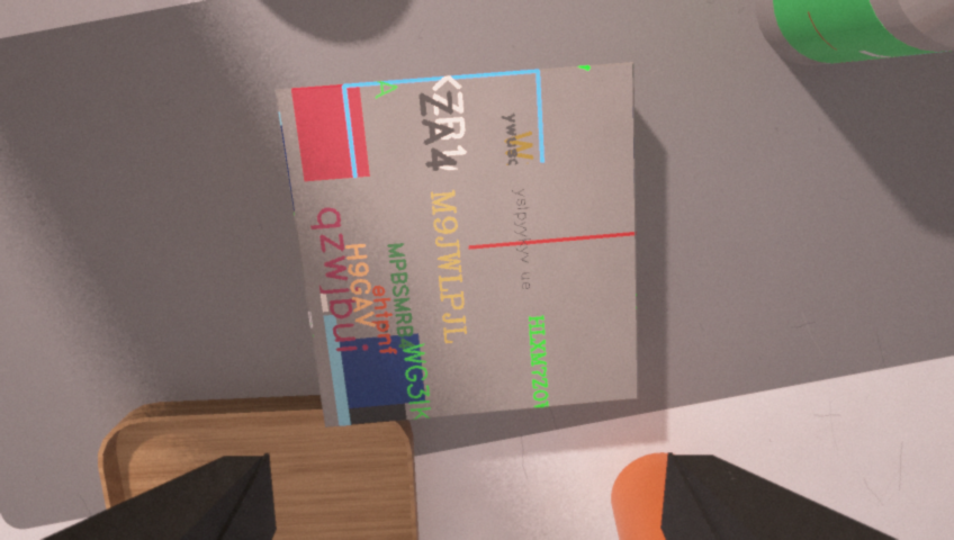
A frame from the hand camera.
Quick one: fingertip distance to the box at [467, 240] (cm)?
~14.6 centimetres.
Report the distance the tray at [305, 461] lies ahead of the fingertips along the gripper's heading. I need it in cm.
~17.9 centimetres.
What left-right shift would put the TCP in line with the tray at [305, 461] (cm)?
Left 7.9 centimetres.
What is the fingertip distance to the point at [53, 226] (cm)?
~25.5 centimetres.
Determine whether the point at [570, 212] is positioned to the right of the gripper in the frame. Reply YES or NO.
YES.
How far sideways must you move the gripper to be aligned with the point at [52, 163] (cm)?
Left 17.6 centimetres.
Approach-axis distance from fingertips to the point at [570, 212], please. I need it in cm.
~14.7 centimetres.
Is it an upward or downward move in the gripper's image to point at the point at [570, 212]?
Up.
